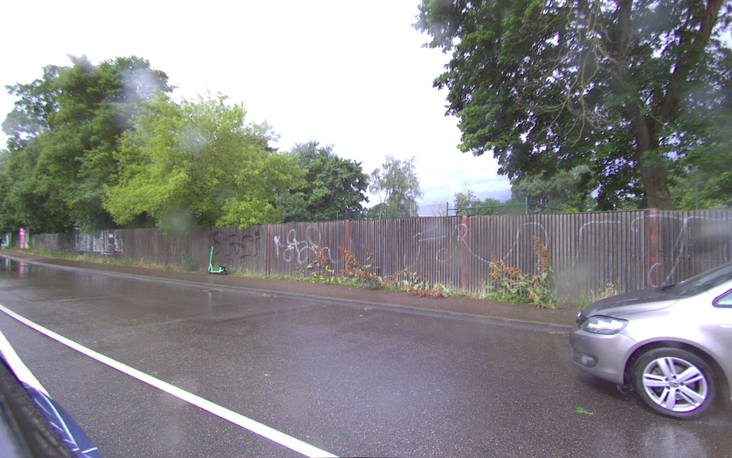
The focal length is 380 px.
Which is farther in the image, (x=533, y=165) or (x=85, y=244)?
(x=85, y=244)

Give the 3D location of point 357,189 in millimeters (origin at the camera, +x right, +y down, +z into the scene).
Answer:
(-655, -7299, 73806)

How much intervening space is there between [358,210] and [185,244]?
50.2 meters

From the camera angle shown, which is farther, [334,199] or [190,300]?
[334,199]

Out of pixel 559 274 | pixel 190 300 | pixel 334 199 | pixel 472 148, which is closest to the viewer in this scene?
pixel 559 274

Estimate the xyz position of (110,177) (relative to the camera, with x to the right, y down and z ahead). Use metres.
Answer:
(-14.16, -2.76, 21.58)

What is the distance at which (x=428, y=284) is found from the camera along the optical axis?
10.4m

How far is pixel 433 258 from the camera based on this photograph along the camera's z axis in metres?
10.7

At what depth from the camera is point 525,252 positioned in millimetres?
9234

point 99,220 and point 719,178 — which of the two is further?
point 719,178

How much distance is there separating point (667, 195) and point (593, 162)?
323 centimetres

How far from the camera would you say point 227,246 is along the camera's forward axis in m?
16.5

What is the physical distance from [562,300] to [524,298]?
915 millimetres

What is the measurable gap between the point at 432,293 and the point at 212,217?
11.0 meters

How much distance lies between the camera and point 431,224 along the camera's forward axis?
1072 cm

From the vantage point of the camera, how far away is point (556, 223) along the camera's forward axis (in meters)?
8.82

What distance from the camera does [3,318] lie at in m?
7.30

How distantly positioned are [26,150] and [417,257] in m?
33.0

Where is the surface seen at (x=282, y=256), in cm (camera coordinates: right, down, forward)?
(-293, 104, 1433)

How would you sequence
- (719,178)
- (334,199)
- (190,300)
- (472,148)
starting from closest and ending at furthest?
(472,148) < (190,300) < (719,178) < (334,199)

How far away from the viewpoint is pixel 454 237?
1029cm

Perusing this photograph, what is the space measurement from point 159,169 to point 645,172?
2013 centimetres

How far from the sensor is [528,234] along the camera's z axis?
9.19 m
